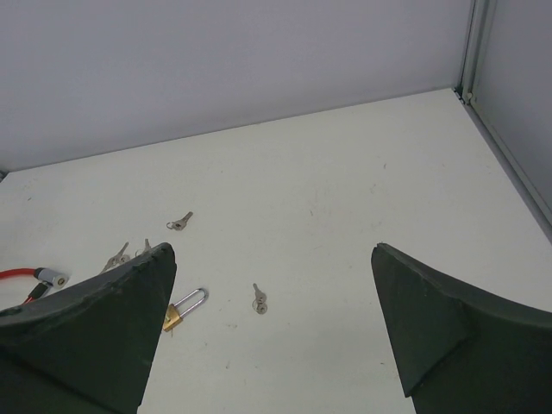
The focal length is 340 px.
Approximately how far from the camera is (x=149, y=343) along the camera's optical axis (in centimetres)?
11.8

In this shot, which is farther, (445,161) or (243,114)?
(243,114)

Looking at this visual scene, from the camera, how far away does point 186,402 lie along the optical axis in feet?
1.246

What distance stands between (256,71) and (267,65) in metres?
0.026

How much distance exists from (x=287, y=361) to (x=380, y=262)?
0.289 metres

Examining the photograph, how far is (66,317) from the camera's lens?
72mm

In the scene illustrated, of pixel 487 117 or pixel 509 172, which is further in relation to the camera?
pixel 487 117

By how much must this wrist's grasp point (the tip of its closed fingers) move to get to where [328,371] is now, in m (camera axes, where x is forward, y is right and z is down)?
(0.216, 0.057, 0.160)

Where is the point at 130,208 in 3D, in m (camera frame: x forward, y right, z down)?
(0.643, -0.282, -0.002)

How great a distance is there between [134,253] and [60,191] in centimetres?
33.0

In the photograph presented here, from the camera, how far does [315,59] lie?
662mm

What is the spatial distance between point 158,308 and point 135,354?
22 mm

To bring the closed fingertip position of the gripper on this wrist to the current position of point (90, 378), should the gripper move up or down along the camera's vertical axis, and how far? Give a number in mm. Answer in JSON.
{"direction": "down", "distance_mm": 23}

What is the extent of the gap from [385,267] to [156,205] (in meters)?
0.564

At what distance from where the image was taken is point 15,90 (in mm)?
741

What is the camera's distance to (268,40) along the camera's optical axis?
0.640 metres

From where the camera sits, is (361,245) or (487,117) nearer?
(361,245)

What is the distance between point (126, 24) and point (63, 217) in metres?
0.398

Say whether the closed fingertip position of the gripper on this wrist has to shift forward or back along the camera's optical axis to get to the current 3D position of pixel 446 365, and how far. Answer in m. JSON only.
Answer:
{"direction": "back", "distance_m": 0.064}

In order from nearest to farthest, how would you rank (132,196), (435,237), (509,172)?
1. (435,237)
2. (509,172)
3. (132,196)

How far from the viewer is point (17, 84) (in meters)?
0.728

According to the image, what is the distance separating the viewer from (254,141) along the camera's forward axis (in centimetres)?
69.0

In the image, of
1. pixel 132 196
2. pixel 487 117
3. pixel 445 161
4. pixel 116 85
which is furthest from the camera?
pixel 116 85

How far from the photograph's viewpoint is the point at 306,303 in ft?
1.394

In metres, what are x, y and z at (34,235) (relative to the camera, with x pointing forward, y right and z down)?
(0.662, -0.483, 0.051)

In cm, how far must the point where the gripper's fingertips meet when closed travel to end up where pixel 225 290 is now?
33.9

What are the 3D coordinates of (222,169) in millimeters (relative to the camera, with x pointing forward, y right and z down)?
(652, -107, -77)
